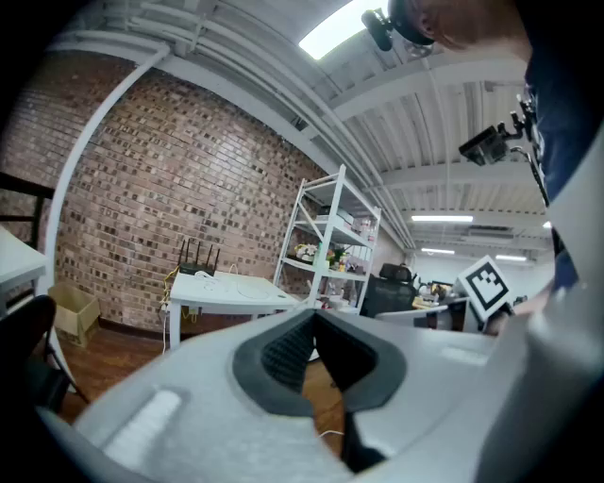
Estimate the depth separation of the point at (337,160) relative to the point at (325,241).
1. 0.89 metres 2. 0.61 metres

1.

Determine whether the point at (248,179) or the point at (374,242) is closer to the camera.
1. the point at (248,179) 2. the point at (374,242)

1.

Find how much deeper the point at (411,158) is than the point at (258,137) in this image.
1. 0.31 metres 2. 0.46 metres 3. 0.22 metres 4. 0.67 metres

2.

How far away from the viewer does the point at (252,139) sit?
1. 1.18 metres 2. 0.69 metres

1.

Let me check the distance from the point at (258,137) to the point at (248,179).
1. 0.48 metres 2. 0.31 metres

1.

